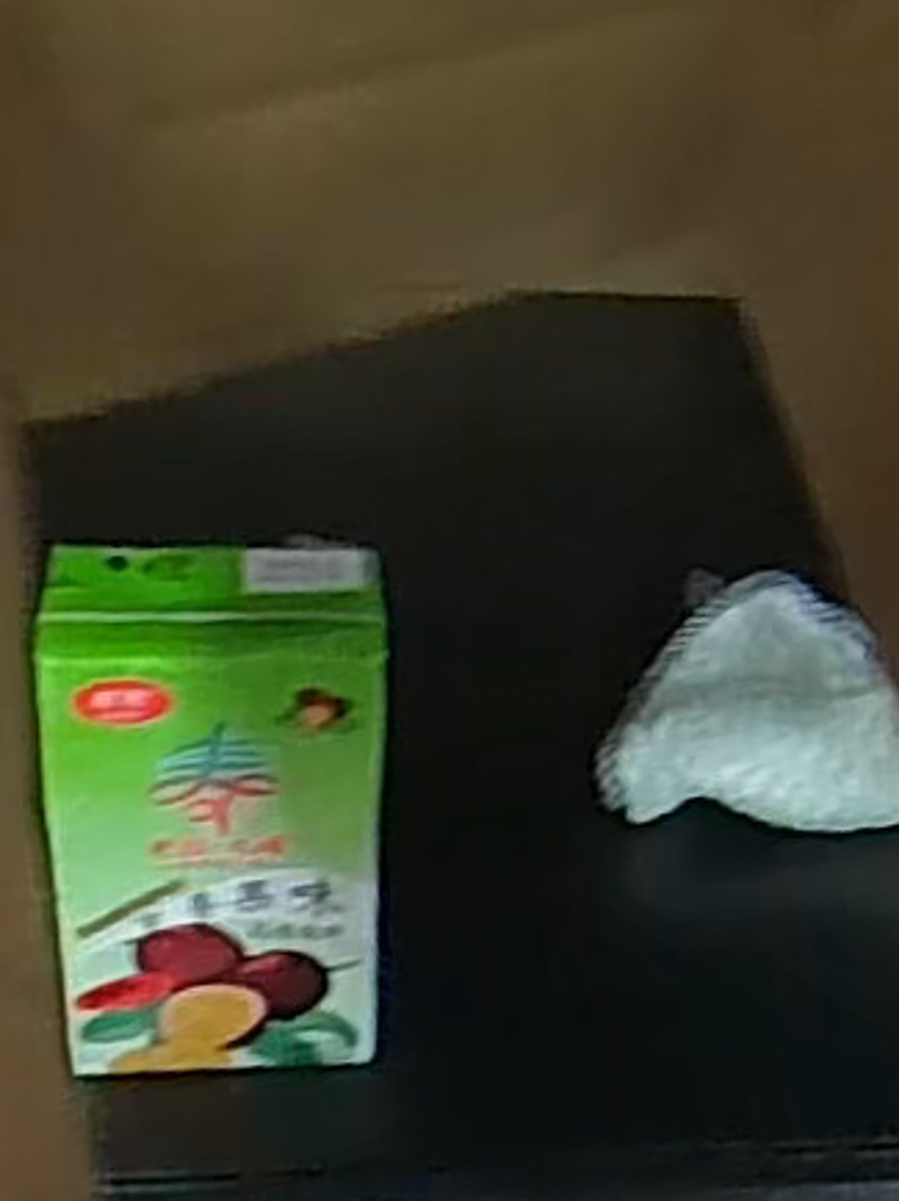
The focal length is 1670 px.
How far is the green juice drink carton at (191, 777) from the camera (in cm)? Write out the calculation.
Edge pixels: (207, 545), (207, 1072)
True span ≈ 10.9 cm
Span in the image = 1072 - 545 = 527 px
Distance = focal length · true span / span in the image = 1670 · 10.9 / 527 = 34.5 cm
